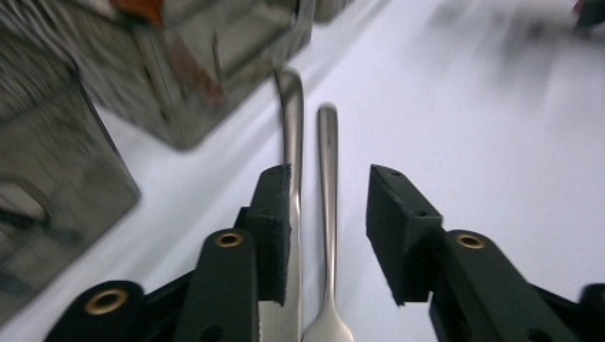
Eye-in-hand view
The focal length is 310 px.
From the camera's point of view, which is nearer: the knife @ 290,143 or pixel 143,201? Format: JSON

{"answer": "pixel 143,201"}

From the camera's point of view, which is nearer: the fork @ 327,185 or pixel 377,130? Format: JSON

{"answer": "fork @ 327,185"}

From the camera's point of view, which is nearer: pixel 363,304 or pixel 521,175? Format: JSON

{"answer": "pixel 363,304"}

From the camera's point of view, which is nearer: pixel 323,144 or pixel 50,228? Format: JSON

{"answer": "pixel 50,228"}

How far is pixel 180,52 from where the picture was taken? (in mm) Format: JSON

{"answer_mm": 138}

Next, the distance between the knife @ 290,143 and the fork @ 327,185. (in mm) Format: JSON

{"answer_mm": 35}

